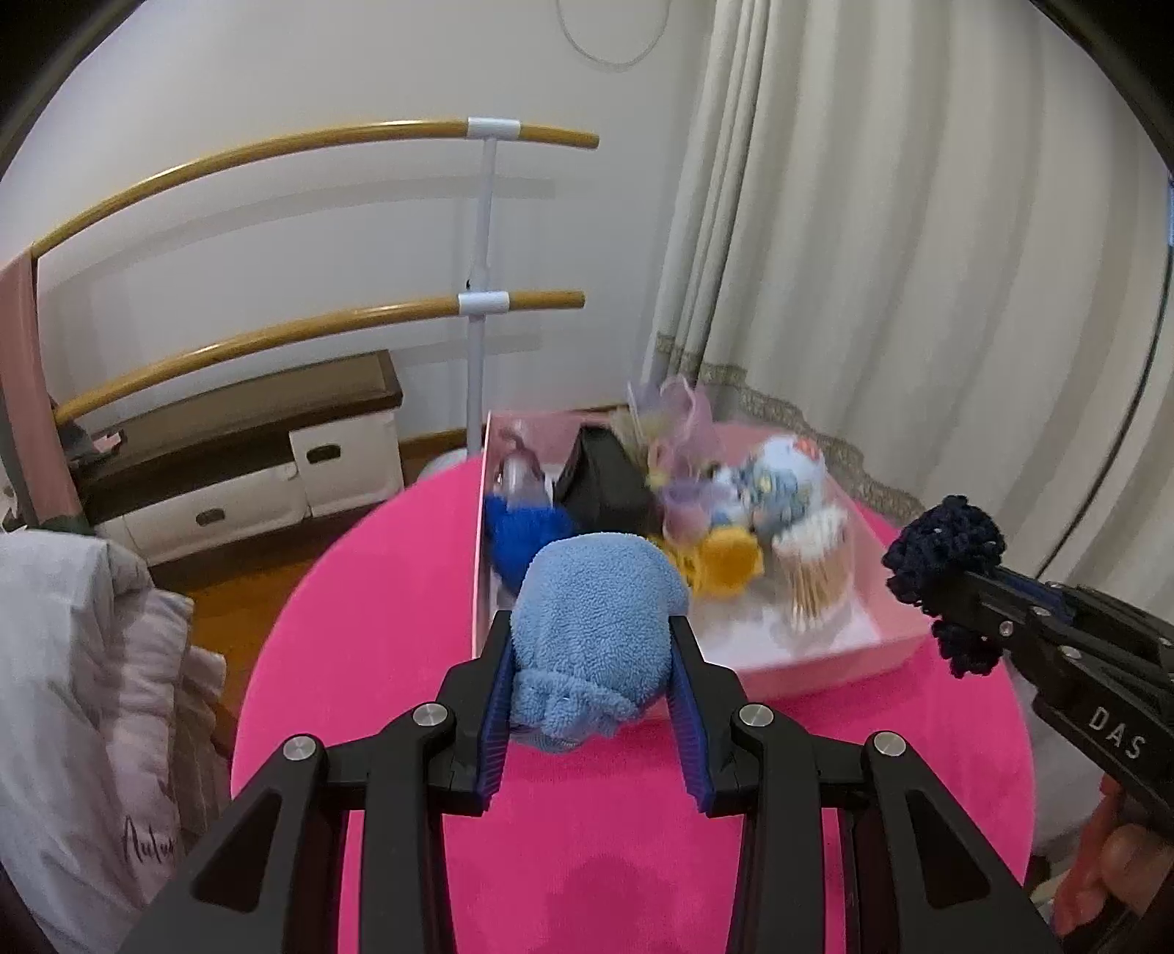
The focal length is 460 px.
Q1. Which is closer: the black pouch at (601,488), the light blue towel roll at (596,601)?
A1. the light blue towel roll

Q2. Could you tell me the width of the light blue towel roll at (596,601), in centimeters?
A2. 3.8 cm

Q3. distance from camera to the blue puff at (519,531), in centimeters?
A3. 28.5 cm

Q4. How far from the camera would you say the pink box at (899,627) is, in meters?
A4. 0.261 m

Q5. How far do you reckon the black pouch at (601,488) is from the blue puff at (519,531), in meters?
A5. 0.058 m

